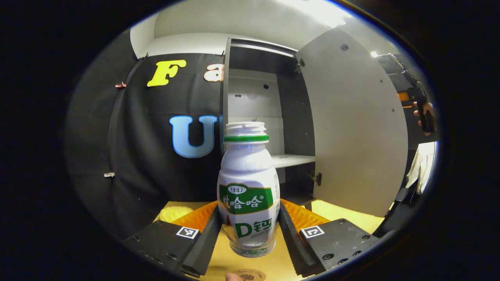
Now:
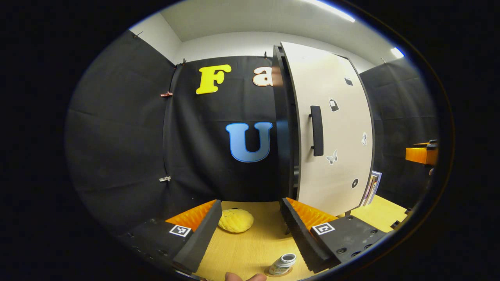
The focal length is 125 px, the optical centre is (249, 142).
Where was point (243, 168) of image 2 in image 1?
[187, 164]
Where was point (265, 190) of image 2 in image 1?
[211, 188]
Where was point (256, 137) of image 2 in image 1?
[200, 131]
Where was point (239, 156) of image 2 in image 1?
[181, 151]
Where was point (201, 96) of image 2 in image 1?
[151, 89]
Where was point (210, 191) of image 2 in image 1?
[154, 190]
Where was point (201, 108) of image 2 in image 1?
[148, 100]
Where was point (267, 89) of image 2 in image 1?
[216, 84]
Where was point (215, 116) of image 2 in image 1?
[161, 108]
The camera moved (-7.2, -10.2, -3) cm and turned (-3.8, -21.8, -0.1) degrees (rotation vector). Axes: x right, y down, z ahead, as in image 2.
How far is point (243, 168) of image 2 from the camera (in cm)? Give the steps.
In image 1: (187, 164)
Lens distortion: too large to triangulate
Depth by eye ≈ 88.5 cm
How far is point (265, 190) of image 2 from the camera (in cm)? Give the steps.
In image 1: (211, 188)
Lens distortion: too large to triangulate
Depth by eye ≈ 89.0 cm
